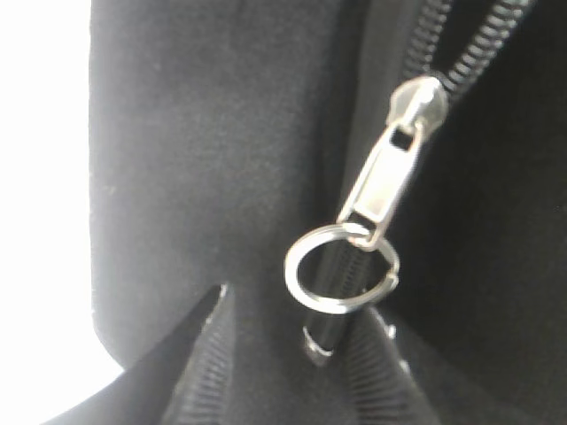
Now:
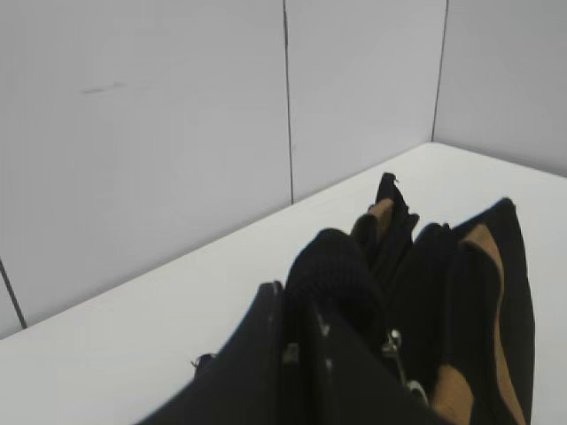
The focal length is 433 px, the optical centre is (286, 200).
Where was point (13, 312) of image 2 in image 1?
out of view
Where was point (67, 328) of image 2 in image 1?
out of view
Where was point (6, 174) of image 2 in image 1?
out of view
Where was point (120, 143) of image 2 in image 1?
out of view
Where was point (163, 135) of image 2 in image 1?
out of view
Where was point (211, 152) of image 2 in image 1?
out of view
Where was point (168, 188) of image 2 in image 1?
out of view
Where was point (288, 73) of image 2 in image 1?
out of view
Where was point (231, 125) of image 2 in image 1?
out of view
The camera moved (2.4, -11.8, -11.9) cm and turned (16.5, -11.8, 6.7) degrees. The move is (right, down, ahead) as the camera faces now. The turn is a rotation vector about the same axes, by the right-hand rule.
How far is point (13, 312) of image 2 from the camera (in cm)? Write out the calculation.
Match in image 1: out of view, so can't triangulate
Depth: about 46.2 cm
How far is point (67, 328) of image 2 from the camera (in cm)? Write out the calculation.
Match in image 1: out of view, so can't triangulate
Depth: about 46.0 cm
